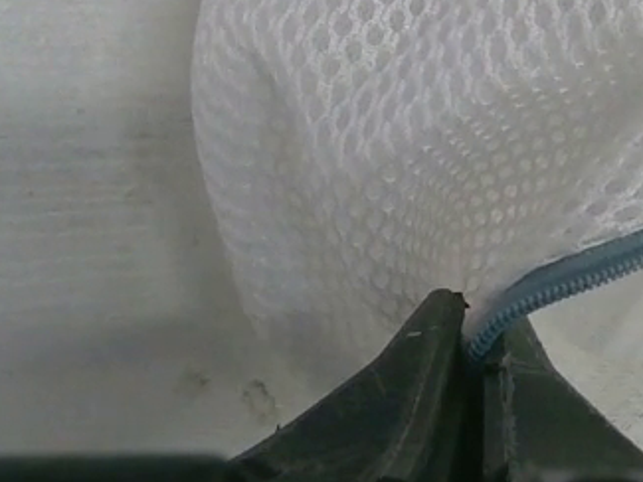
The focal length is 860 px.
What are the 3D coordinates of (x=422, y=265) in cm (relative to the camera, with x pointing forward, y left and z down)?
(14.4, -1.7, 0.4)

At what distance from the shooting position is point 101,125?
0.573 feet

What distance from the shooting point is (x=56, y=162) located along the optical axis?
0.565 feet

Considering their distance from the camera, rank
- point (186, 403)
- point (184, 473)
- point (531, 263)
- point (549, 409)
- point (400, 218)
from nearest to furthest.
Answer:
point (184, 473)
point (549, 409)
point (531, 263)
point (400, 218)
point (186, 403)

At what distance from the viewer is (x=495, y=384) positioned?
99mm

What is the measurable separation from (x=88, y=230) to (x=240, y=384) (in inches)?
1.85

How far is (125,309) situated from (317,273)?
42 mm

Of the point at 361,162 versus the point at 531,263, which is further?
the point at 361,162

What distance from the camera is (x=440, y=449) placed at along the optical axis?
9.2 centimetres

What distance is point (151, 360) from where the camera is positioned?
0.612 ft

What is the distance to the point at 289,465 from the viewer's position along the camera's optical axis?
0.078 meters

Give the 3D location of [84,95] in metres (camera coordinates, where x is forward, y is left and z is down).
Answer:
(0.172, 0.043, -0.027)

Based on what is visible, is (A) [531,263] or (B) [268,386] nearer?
(A) [531,263]

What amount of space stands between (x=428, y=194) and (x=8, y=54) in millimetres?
80

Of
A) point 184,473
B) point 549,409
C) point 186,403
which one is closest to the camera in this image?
point 184,473

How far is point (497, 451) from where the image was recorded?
80 millimetres

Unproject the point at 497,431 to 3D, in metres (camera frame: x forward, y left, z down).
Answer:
(0.085, -0.018, 0.019)

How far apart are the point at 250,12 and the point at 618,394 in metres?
0.111

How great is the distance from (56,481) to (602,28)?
11.3 cm

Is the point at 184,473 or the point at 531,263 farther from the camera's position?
the point at 531,263

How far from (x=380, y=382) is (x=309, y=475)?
2.7 cm

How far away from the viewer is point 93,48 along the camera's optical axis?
0.172 m

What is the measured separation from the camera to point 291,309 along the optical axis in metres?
0.173
